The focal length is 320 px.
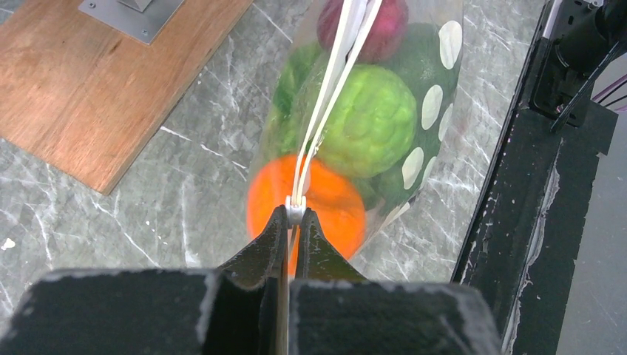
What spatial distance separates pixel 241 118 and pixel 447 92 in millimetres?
241

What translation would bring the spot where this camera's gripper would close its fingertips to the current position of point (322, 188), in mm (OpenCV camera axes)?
(11, -13, 23)

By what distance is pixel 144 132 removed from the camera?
34.9 centimetres

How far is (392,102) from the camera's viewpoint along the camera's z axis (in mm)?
179

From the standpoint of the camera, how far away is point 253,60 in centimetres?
39.7

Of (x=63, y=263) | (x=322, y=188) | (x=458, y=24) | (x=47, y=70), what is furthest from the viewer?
(x=47, y=70)

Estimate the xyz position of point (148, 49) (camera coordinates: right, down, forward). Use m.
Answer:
(-0.195, -0.153, 0.375)

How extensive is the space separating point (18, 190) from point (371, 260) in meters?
0.39

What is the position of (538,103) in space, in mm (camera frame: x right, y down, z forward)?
(290, -98, 404)

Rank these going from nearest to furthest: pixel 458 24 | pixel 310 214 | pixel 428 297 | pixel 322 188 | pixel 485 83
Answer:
pixel 428 297
pixel 310 214
pixel 322 188
pixel 458 24
pixel 485 83

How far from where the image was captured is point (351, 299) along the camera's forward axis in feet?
0.11

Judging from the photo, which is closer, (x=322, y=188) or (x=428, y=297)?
(x=428, y=297)

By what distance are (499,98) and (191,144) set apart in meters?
0.39

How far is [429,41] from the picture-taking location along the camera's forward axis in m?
0.19

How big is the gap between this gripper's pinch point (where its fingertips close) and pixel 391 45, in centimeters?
10.8

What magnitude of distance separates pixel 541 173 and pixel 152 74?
48.0cm

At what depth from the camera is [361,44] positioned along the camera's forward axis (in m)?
0.15

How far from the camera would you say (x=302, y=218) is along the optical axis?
0.13 meters

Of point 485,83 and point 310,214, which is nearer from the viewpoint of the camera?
point 310,214

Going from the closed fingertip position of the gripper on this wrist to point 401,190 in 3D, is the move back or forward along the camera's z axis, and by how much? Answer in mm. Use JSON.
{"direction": "forward", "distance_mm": 58}

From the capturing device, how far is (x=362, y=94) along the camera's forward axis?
0.17m

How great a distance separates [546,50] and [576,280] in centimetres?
30.1

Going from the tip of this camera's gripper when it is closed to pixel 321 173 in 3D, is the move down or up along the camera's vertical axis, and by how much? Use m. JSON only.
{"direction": "up", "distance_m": 0.021}

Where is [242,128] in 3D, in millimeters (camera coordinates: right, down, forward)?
(-82, -60, 373)

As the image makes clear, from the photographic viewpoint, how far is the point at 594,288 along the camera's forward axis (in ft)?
1.17

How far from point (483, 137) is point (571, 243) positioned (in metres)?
0.16
